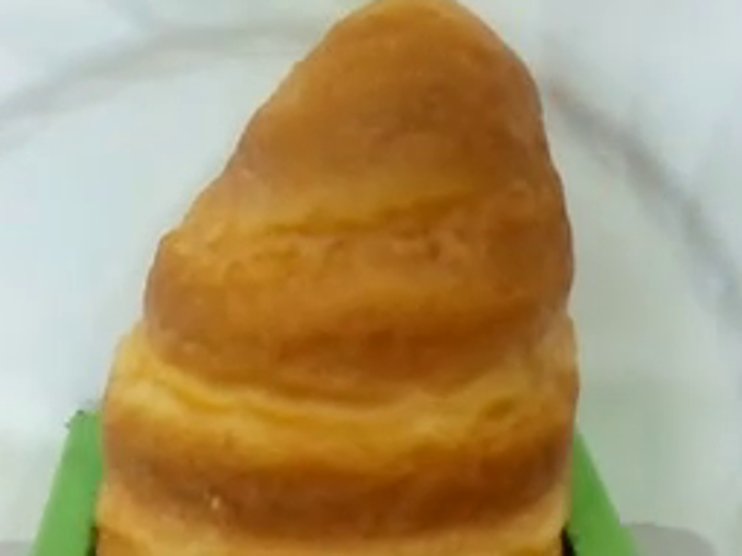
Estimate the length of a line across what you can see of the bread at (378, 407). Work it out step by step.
True size ≈ 5.1 cm
Edge pixels: (109, 392), (571, 419)
Apparent size = √((571 − 109)² + (419 − 392)²) = 463 px
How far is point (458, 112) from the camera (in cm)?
10.6
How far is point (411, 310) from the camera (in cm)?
10.2
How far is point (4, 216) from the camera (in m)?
0.142
